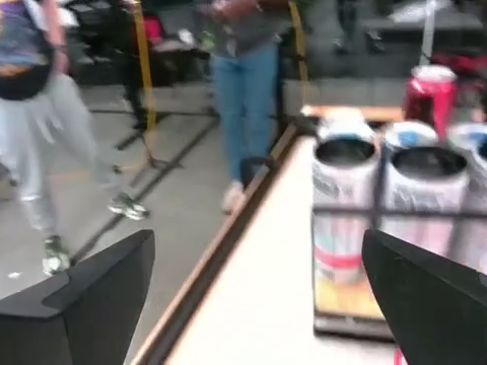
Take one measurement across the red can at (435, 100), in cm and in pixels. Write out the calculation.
Actual size: about 7.5 cm
Endpoints: (406, 92), (453, 105)
Size in the image = sqrt((453 - 406)^2 + (105 - 92)^2) = 49 px
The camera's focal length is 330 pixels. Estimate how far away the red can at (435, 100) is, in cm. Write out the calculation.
Distance = focal length * actual size / size in the image = 330 * 7.5 / 49 = 50.5 cm
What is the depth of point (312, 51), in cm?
323.2
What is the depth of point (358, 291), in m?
0.347
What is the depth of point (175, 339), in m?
0.386
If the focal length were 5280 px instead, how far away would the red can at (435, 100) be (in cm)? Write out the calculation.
Distance = focal length * actual size / size in the image = 5280 * 7.5 / 49 = 808.2 cm
